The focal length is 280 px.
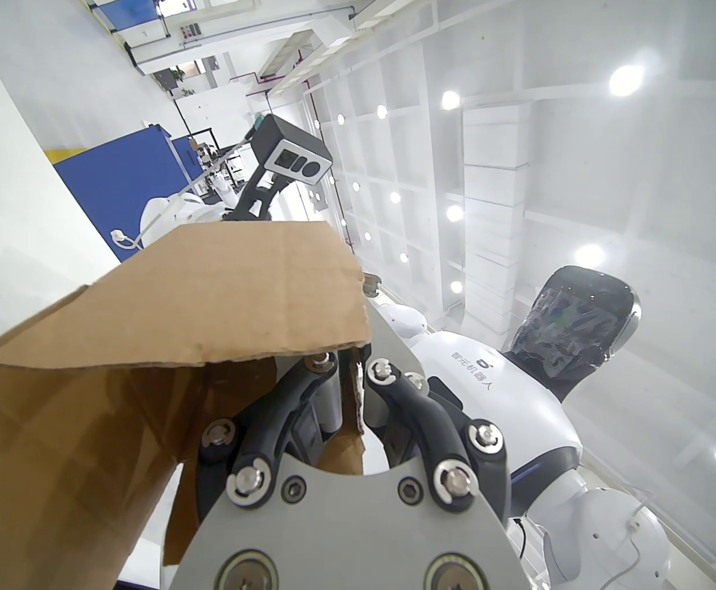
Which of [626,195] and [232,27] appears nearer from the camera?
[626,195]

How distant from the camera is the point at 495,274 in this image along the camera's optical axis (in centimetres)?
501.6

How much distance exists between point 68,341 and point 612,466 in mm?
7015

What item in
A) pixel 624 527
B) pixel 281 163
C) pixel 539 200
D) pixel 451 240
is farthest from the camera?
pixel 451 240

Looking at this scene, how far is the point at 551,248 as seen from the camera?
428.1 centimetres

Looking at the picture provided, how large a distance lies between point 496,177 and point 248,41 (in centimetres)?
554.0

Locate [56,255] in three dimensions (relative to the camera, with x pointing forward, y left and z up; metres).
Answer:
(0.399, 0.485, 0.064)

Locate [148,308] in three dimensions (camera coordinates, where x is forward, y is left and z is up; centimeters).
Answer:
(7.1, 5.7, -0.4)

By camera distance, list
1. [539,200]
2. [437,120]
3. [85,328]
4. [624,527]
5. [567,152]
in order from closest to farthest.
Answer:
[85,328] → [624,527] → [567,152] → [539,200] → [437,120]

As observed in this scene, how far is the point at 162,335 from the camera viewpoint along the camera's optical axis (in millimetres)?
64

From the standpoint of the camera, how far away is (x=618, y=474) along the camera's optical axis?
4.414 meters

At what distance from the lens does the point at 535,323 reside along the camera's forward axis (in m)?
0.530

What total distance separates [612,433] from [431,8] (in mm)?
7478

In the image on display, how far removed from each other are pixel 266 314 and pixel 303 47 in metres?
8.941

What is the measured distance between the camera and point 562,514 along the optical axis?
1.102 ft

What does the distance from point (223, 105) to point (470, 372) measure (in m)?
7.909

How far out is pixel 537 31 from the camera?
10.641 feet

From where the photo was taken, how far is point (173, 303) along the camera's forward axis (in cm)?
7.3

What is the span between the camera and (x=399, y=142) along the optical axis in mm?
5745

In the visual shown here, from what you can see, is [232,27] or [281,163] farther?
[232,27]

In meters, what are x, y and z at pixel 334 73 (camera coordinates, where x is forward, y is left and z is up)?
(6.575, 0.581, 5.424)

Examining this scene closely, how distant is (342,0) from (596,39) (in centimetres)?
466.2

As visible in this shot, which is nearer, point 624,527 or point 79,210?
point 624,527
